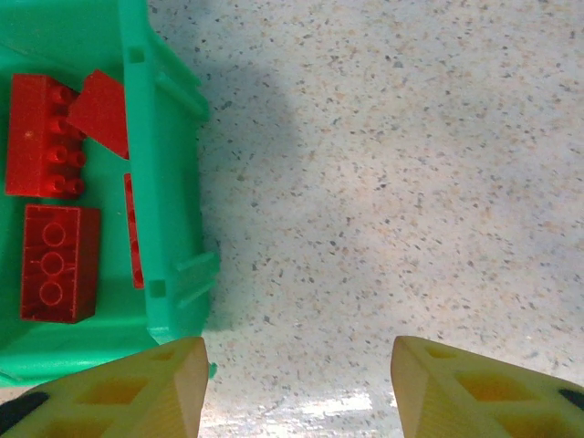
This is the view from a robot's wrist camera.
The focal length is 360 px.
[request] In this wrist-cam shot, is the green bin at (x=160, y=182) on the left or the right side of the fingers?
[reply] left
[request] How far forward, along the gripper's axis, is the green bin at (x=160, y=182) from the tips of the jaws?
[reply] 6.1 cm
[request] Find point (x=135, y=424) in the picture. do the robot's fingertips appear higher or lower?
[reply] higher
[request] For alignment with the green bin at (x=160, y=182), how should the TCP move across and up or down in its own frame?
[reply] left 5.3 cm, then up 2.5 cm
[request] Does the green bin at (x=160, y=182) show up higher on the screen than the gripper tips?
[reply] yes
